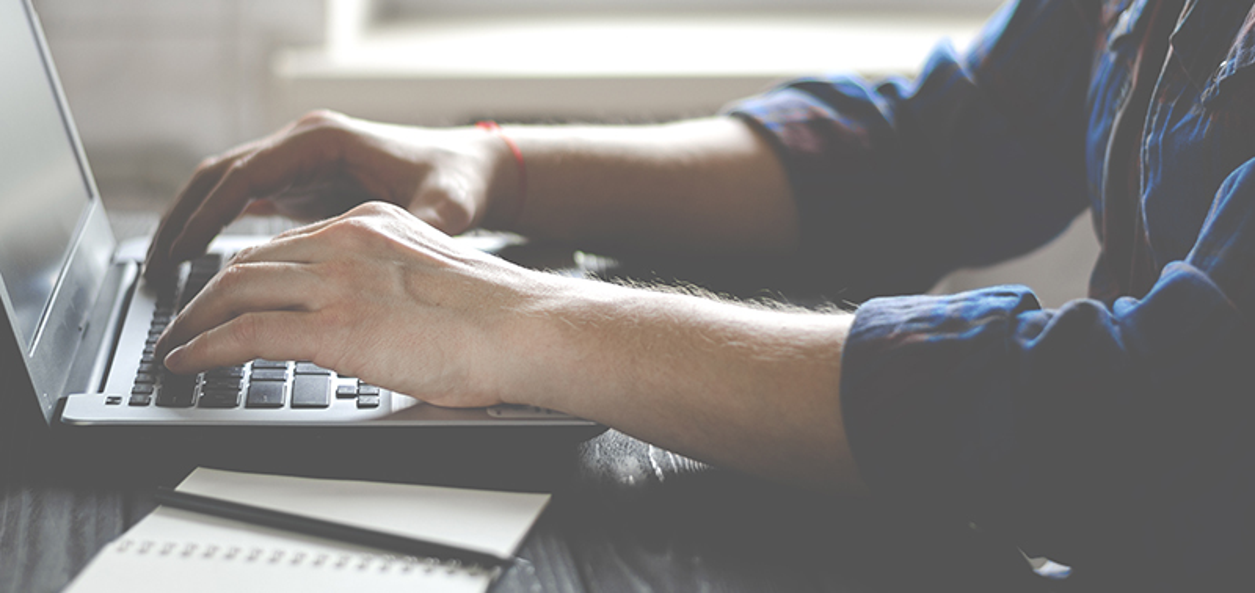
(1) How far from the camera would you say the pen is (centimetres)? Round it.
Solution: around 46 cm
(2) Can you tell how far point (1133, 407) is from the camera (centimetres)? Round it.
Solution: around 47 cm
(3) Compared with point (1252, 229), is the red string bracelet closer to the camera? True or false?
Solution: false
